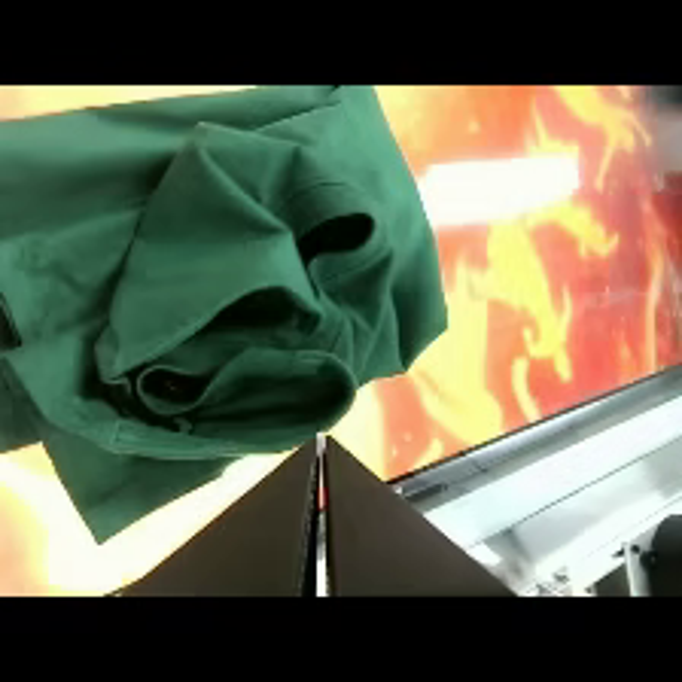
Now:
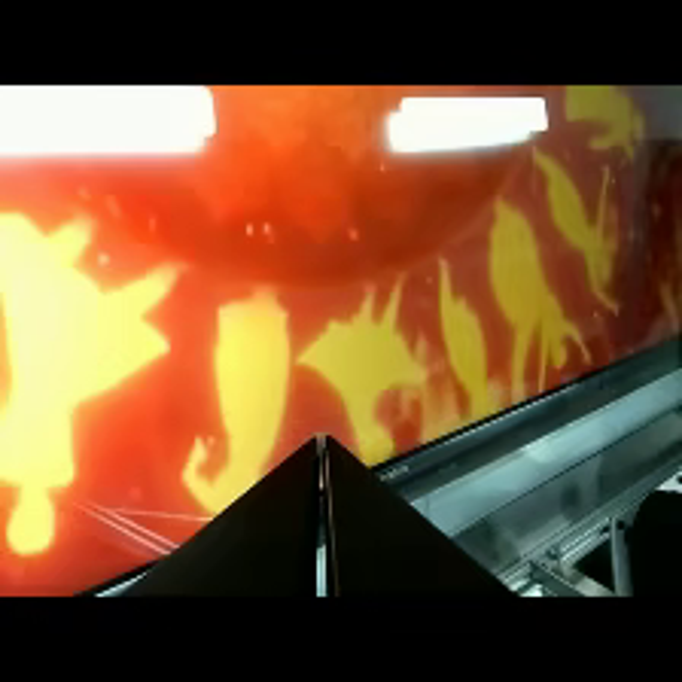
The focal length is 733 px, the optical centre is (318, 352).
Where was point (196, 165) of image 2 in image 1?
hidden
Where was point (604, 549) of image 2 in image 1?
[620, 574]
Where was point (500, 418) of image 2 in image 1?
[501, 440]
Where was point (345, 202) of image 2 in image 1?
hidden
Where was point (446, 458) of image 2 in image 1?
[445, 478]
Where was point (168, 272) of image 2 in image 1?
hidden
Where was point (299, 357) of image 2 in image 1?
hidden
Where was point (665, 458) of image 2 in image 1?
out of view
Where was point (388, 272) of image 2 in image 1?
hidden
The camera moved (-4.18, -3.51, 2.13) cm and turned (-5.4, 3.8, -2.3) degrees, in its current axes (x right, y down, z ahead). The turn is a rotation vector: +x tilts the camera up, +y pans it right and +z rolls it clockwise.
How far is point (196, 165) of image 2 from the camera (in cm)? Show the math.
Same point in image 1: hidden, so can't triangulate
Depth: about 43.1 cm
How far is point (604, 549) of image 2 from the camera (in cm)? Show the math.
Same point in image 1: (620, 574)
Lens distortion: small
Without the rotation = (620, 574) rotated by (5.4, -3.8, 2.3) degrees = (551, 506)
Shift in x = 551 - 604 = -53 px
Pixels from centre = 551 - 318 = 233 px
Depth = (focal length * move right - pixels from centre * move ahead) / shift = (733 * (-4.18) - 233 * 2.13) / (-53) = (-3063.94 - 496.29) / (-53) = -3560.23 / (-53) = 67.2 cm
